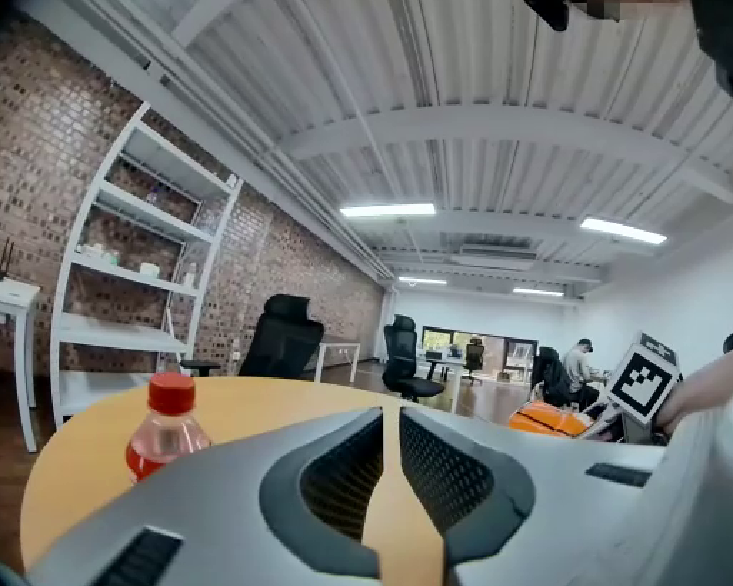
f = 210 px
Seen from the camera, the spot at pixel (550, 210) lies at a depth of 2.21 m.
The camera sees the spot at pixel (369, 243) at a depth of 4.87 m.
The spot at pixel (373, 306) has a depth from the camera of 5.89 m.
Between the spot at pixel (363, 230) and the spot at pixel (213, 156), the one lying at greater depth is the spot at pixel (363, 230).
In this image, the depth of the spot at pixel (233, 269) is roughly 2.27 m.
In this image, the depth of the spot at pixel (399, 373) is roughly 2.11 m.
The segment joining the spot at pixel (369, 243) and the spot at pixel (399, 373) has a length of 3.40 m.
